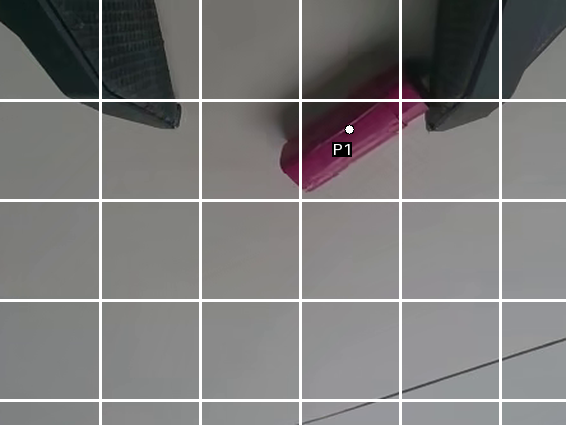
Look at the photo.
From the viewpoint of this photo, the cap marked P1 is 10 centimetres away.
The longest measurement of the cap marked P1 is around 3 centimetres.
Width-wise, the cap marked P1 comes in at 1 centimetre.
